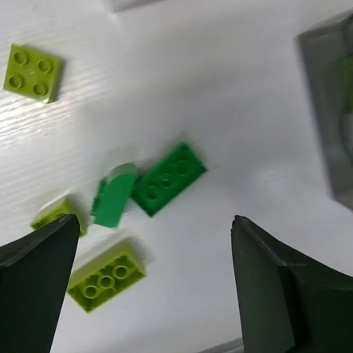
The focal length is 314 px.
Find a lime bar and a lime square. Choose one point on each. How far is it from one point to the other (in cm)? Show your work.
Lime bar: pixel (107, 276), depth ~ 26.7 cm
Lime square: pixel (32, 72), depth ~ 21.2 cm
Gap across the image ~ 15.9 cm
Depth gap = 26.7 - 21.2 = 5.5 cm
Total distance = sqrt(gap across the image**2 + depth gap**2) = sqrt(15.9**2 + 5.5**2) = 16.8 cm
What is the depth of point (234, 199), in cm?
28.3
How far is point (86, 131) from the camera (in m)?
0.248
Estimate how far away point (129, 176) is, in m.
0.234
